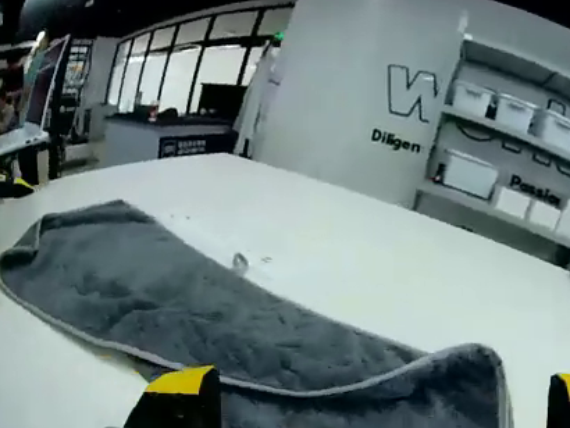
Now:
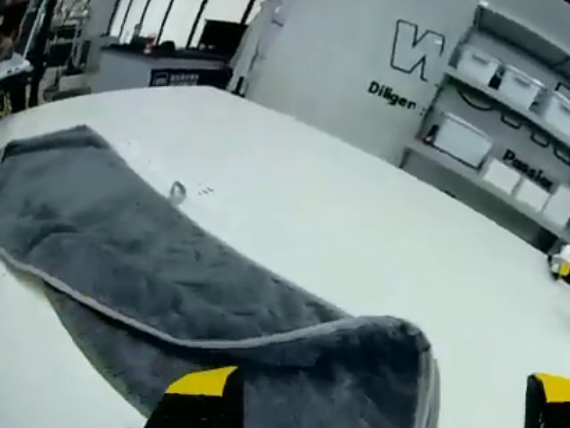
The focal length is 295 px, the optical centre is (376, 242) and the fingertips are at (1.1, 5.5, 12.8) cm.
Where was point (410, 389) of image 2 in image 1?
[490, 398]
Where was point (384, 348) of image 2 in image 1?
[466, 370]
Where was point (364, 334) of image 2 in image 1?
[451, 361]
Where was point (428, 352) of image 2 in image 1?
[501, 366]
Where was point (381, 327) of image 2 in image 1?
[463, 353]
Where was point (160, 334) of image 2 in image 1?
[278, 390]
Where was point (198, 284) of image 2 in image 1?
[294, 344]
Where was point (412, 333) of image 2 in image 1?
[486, 353]
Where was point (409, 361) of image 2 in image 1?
[486, 376]
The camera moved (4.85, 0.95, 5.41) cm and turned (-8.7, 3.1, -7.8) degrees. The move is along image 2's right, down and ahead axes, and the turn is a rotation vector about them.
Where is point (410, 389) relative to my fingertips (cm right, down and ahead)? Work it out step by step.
Same point in image 1: (490, 398)
Lens distortion: too large to triangulate
Depth by eye ≈ 19.6 cm
Right of the camera ≈ 2.5 cm
Down from the camera ≈ 10.8 cm
Offset = (right, down, depth) - fingertips = (2.5, 10.8, 19.6) - (1.1, 5.5, 12.8) = (1.4, 5.3, 6.8) cm
Between the fingers? no
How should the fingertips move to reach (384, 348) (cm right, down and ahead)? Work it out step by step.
Same point in image 1: (466, 370)
Lens distortion: too large to triangulate
Depth by eye ≈ 20.2 cm
Right of the camera ≈ 0.6 cm
Down from the camera ≈ 7.6 cm
Offset = (right, down, depth) - fingertips = (0.6, 7.6, 20.2) - (1.1, 5.5, 12.8) = (-0.5, 2.1, 7.4) cm
Between the fingers? no
